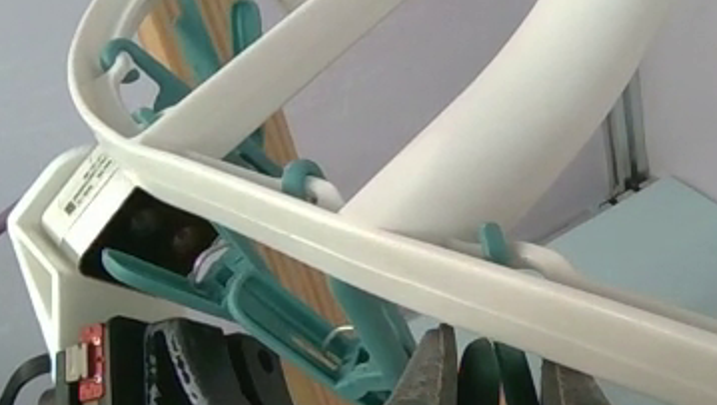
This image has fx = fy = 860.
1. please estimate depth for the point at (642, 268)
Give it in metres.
0.723 m.
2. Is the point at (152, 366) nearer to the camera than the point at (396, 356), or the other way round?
The point at (396, 356).
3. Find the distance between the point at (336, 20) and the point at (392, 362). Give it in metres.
0.095 m.
